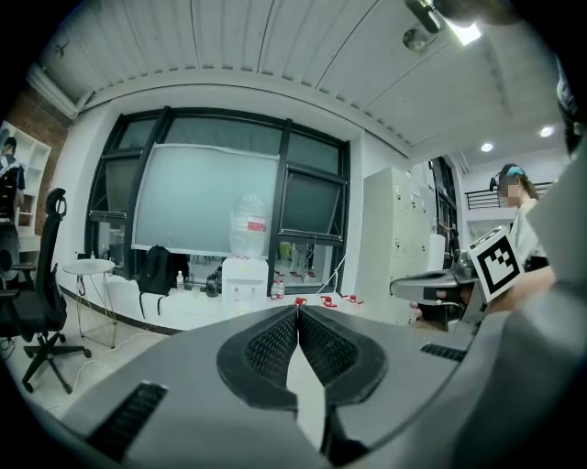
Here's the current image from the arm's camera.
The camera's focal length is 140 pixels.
<question>camera to the dispenser at (244, 278) distance pls
[1] 84.7cm
[2] 119.7cm
[3] 239.1cm
[4] 169.2cm</question>
<answer>1</answer>
<question>Can you estimate how far the surface at (388, 298) is from the surface at (255, 152)?
[1] 210.0cm
[2] 106.6cm</question>
<answer>1</answer>
<question>From the camera's viewpoint, is the surface at (336, 347) closer in than the surface at (246, 295)?
[1] Yes
[2] No</question>
<answer>1</answer>
<question>How far is the surface at (388, 298) from me, looking through this camera?
[1] 57.3cm
[2] 15.8cm
[3] 30.1cm
[4] 108.9cm</question>
<answer>4</answer>
<question>How far is the surface at (305, 227) from the dispenser at (244, 278)?
[1] 103.6cm
[2] 21.6cm
[3] 226.9cm
[4] 47.3cm</question>
<answer>1</answer>
